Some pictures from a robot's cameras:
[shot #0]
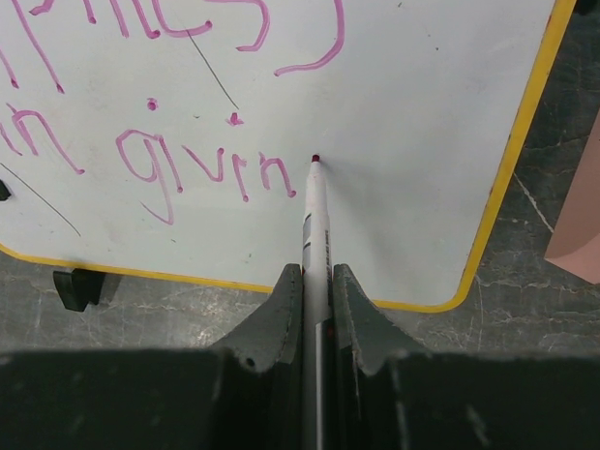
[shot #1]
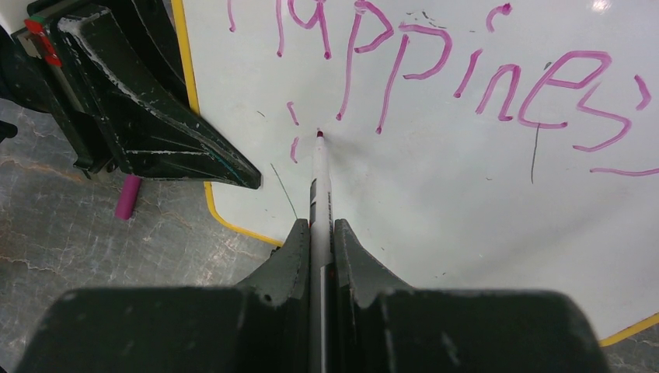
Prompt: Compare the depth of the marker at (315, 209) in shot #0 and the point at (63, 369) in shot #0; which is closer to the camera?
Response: the point at (63, 369) in shot #0

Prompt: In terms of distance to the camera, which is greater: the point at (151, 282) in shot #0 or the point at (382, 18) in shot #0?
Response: the point at (151, 282) in shot #0

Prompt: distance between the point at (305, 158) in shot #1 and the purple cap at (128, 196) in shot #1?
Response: 0.183 m

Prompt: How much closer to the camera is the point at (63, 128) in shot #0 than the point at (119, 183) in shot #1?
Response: 0.093 m

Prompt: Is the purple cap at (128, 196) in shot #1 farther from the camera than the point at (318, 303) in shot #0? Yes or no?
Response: yes

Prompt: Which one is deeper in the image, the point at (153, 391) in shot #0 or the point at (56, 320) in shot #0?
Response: the point at (56, 320) in shot #0

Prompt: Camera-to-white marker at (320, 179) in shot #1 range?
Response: 0.153 m

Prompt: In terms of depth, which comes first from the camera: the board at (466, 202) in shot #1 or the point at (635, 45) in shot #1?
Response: the point at (635, 45) in shot #1

